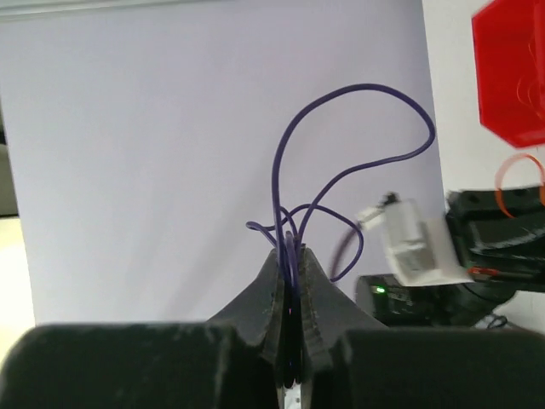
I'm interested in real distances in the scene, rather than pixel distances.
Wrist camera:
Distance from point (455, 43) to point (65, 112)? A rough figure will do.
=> I'd say 81 cm.
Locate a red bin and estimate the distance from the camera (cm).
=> (544, 69), 35 cm
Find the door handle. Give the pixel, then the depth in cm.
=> I can't see the door handle here.
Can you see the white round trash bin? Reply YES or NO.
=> NO.
